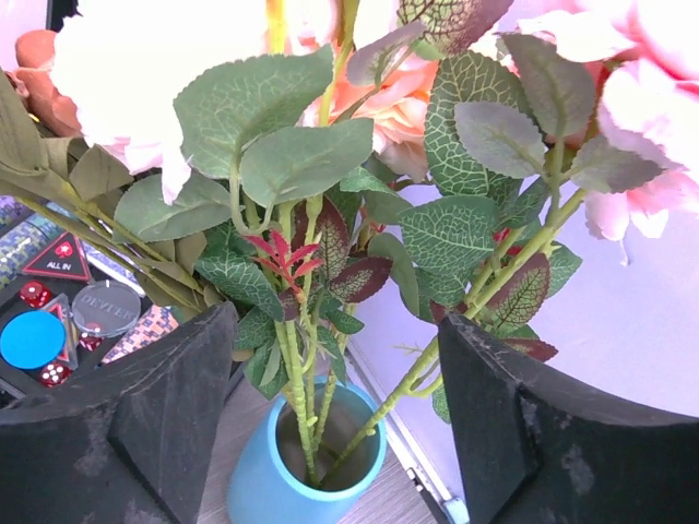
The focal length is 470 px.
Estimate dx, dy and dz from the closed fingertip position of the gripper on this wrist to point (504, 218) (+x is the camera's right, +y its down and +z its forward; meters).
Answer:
(0.051, -0.030, -0.009)

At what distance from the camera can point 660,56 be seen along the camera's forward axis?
3.68 inches

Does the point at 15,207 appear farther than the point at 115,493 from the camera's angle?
Yes

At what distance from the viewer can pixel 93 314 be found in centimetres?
42.3

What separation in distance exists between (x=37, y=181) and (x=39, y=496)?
0.111 m

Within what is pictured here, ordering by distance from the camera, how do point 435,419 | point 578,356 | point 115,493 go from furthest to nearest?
point 435,419 > point 578,356 > point 115,493

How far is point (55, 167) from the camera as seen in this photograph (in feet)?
0.459

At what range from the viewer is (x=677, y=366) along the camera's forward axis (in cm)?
28.1

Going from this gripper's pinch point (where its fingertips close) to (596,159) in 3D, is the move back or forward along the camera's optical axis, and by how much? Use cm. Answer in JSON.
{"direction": "back", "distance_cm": 3.9}

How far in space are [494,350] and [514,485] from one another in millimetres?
29

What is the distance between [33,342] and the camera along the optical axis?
399 mm

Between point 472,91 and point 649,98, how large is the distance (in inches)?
1.67

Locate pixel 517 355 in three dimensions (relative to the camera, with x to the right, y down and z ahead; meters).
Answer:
(0.036, 0.020, 0.100)

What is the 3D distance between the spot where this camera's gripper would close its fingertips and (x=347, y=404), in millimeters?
170

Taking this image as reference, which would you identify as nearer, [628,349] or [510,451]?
[510,451]

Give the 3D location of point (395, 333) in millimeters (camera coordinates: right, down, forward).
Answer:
(49, 75, 497)

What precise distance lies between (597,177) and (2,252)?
489 millimetres

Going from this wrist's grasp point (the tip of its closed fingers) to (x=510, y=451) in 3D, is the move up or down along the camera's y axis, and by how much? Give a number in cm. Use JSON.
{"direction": "down", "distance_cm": 1.7}

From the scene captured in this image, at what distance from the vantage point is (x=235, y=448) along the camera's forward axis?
17.80 inches

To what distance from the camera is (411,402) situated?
507 millimetres

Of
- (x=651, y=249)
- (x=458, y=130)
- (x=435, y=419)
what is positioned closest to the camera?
(x=458, y=130)

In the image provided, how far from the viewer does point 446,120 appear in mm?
127

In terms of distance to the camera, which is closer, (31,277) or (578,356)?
(578,356)

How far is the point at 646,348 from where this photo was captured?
293 millimetres

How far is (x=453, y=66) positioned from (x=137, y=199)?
0.097 meters

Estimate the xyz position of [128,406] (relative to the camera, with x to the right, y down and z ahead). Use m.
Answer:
(-0.036, 0.024, 0.077)

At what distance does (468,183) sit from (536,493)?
85mm
